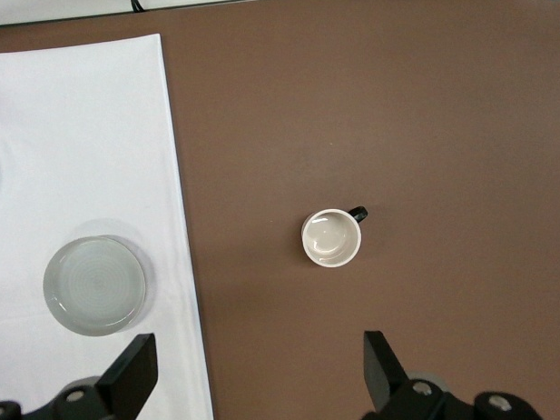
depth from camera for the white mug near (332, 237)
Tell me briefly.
I'd estimate 64.9 centimetres.

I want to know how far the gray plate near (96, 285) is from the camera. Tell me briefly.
Roughly 64.1 centimetres.

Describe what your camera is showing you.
Looking down past two black gripper fingers, I see a white mug with a black handle on a brown surface and a round pale gray plate on a white cloth to the left.

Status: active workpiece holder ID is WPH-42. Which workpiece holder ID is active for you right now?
The active workpiece holder ID is WPH-42.

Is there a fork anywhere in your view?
No, there is no fork in view.

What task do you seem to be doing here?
I seem to be getting ready to handle the tableware, perhaps picking up one piece and moving it.

